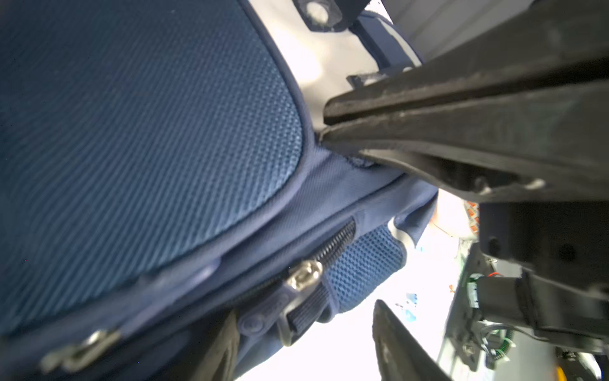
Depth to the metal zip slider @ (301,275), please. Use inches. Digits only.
3.2

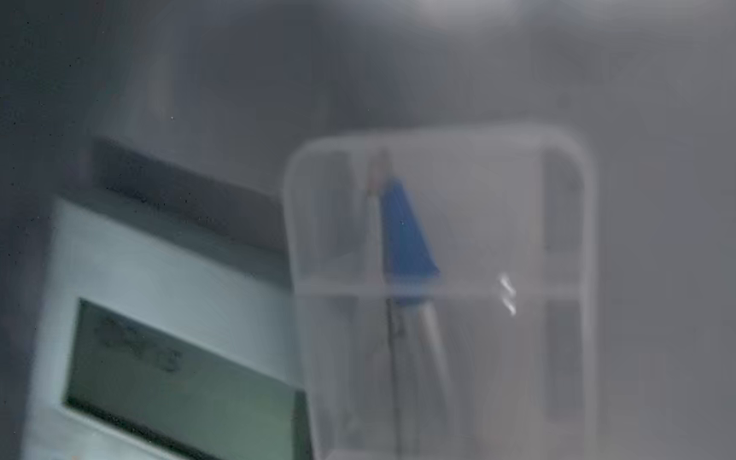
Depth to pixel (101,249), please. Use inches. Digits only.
5.5

